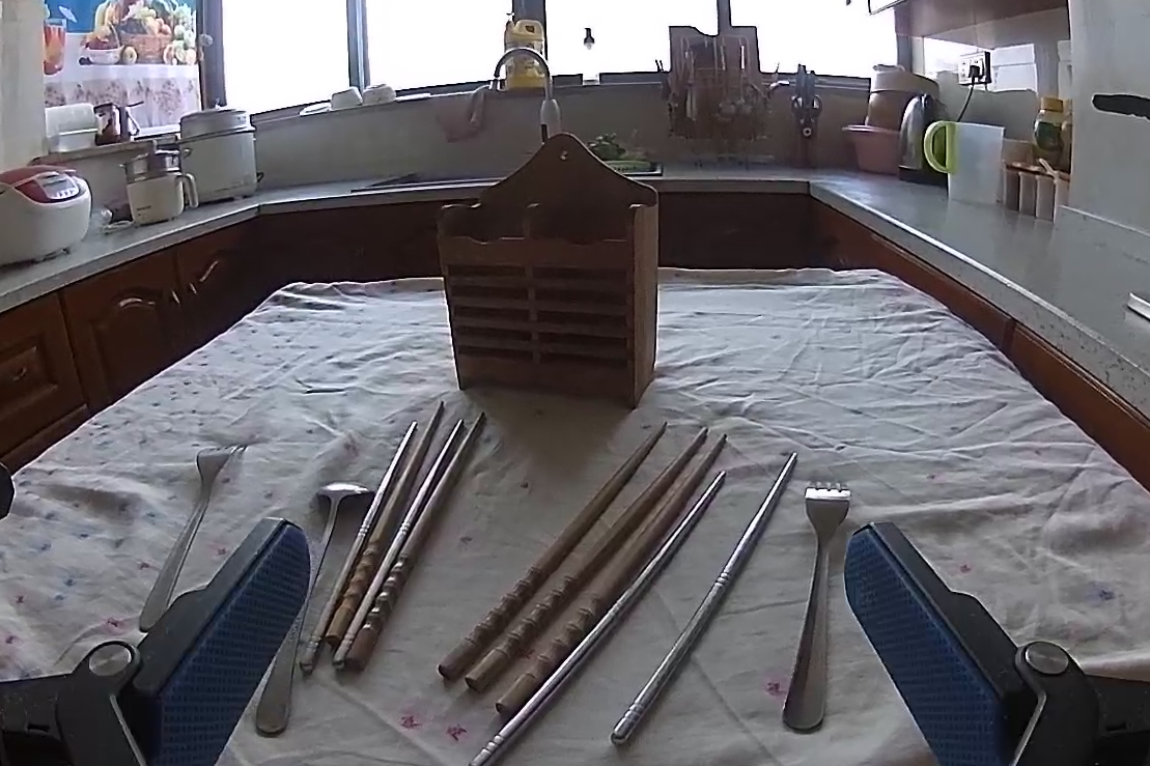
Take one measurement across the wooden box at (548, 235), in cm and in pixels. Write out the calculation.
Real size ≈ 19.0 cm
Endpoints: (544, 389), (551, 138)
Size in pixels = √((551 - 544)² + (389 - 138)²) = 251 px
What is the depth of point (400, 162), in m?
2.029
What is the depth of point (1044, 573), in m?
0.229
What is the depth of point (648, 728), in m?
0.192
